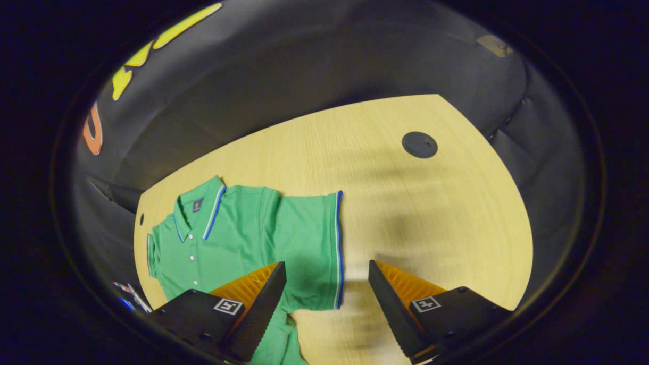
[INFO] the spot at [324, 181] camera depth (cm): 22.3
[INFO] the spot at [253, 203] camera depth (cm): 23.1
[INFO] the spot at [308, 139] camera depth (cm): 27.3
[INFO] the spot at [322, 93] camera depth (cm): 27.0
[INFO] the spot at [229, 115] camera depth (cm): 26.6
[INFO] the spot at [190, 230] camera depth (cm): 23.2
